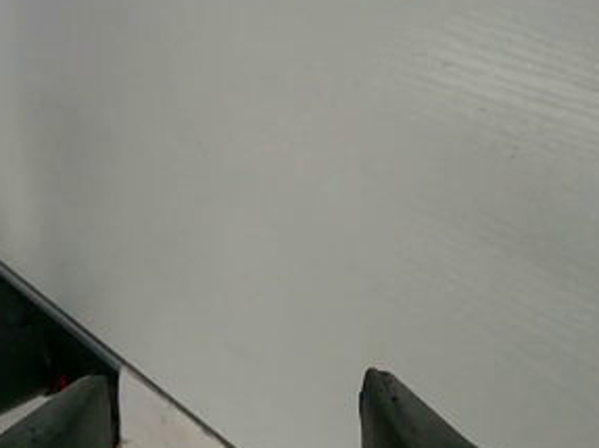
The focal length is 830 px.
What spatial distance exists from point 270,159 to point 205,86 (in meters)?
0.051

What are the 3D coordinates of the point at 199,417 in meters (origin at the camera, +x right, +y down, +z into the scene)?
(-0.064, 0.124, 0.517)

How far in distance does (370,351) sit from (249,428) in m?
0.130

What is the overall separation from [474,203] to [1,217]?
0.428 metres

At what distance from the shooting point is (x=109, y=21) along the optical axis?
1.459 ft

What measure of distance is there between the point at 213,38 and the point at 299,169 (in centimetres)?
7.5

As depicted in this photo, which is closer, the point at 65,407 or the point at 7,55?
the point at 65,407

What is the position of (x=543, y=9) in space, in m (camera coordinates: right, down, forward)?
(0.079, -0.069, 0.275)

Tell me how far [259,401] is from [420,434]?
1.197 ft

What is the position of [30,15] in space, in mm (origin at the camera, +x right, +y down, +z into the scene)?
(-163, -125, 499)

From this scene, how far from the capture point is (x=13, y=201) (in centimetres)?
60.1

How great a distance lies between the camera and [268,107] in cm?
38.0

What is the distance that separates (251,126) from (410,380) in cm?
13.9

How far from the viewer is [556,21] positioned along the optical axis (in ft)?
0.897

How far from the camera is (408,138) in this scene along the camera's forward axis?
0.331 m

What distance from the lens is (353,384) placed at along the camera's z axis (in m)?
0.401

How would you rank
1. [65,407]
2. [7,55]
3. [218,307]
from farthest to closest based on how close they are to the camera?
[7,55], [218,307], [65,407]

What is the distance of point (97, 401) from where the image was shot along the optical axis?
12.7cm

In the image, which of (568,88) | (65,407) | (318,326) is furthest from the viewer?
(318,326)

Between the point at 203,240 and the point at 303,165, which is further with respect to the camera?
the point at 203,240

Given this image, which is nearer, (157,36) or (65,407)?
(65,407)

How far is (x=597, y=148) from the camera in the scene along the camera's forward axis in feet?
0.909

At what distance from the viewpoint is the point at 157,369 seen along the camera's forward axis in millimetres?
536
